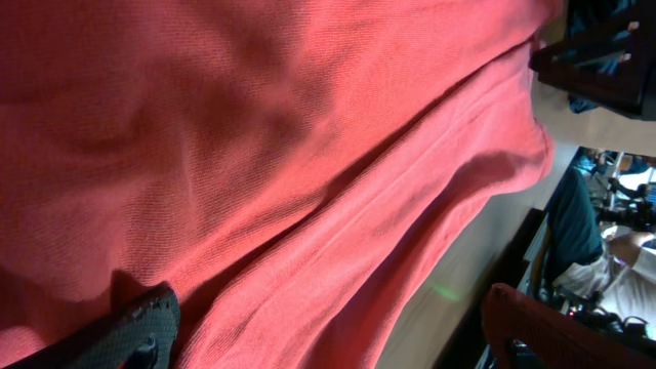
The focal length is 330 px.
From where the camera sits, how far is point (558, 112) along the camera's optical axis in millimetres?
426

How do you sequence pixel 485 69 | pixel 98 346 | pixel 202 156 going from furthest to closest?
pixel 485 69
pixel 202 156
pixel 98 346

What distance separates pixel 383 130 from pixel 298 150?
0.052 metres

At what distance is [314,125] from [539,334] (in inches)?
3.51

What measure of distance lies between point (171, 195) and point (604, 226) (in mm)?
2340

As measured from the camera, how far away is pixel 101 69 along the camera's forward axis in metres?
0.071

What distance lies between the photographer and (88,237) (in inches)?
2.89

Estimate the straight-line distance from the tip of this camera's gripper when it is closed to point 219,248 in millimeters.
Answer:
37

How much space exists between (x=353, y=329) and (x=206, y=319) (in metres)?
0.086

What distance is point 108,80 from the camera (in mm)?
72

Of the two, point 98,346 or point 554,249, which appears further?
point 554,249

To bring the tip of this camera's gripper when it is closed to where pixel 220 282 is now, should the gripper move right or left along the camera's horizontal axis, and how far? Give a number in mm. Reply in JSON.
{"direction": "left", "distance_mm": 35}

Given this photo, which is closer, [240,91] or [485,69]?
[240,91]

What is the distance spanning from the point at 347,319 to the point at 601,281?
183.8cm

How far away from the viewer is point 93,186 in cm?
7.2

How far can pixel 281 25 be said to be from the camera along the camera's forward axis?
10.0cm

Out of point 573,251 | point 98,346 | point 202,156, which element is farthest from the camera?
point 573,251

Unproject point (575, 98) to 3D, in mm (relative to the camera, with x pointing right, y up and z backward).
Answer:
(330, 117, -444)

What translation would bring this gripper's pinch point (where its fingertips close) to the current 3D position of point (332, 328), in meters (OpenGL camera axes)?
(0.002, -0.036, -0.066)

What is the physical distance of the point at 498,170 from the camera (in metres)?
0.251

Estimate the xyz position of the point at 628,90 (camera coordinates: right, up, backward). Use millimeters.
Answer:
(194, 61, -214)

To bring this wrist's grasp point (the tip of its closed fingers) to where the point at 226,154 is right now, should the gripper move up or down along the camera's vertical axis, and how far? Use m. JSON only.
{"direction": "up", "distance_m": 0.043}

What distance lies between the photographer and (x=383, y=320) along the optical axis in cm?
16.6

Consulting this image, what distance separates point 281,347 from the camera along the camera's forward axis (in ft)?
0.444

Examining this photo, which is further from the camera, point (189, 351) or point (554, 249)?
point (554, 249)

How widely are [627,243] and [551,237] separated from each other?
40.4 centimetres

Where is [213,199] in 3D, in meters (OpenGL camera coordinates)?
(-0.035, -0.004, -0.099)
